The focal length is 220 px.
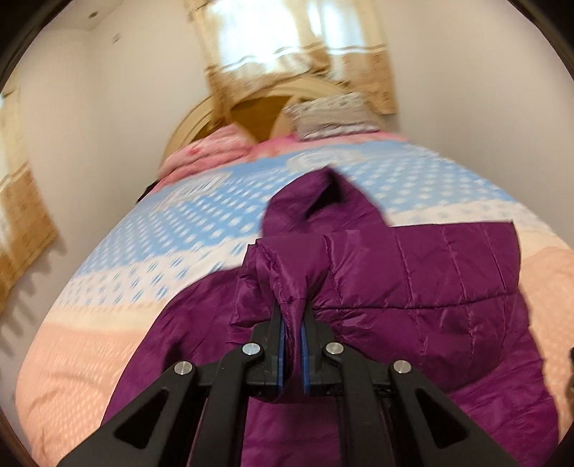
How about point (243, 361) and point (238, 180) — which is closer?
point (243, 361)

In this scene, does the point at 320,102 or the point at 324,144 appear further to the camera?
the point at 320,102

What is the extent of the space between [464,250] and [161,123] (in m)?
1.922

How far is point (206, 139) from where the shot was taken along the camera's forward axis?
112.1 cm

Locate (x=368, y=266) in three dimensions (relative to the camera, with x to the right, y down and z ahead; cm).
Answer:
(5.1, 1.2, 13.6)

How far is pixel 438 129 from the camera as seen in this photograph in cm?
131.5

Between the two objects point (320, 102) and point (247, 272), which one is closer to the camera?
point (247, 272)

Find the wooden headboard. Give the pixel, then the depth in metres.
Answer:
(258, 111), 1.304 metres

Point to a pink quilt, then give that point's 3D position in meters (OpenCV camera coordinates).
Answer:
(208, 151), at (-0.435, -0.522, 1.065)

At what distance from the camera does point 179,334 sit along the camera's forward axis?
211mm

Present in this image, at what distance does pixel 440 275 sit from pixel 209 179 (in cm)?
93.3

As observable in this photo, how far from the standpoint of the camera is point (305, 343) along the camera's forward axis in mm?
77

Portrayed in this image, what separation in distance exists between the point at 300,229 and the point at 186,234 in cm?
30.2

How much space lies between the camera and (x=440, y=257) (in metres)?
0.125

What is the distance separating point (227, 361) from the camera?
6.4cm

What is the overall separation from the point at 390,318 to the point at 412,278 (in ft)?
0.099

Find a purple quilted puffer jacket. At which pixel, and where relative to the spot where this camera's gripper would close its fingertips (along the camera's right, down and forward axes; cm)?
[412, 280], offset (7.7, -1.5, -1.0)

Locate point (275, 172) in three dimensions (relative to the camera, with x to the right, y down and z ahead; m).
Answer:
(-0.044, -0.257, 0.732)

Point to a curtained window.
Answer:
[287, 39]

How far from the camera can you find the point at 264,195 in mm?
581

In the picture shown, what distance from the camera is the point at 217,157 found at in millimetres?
1072
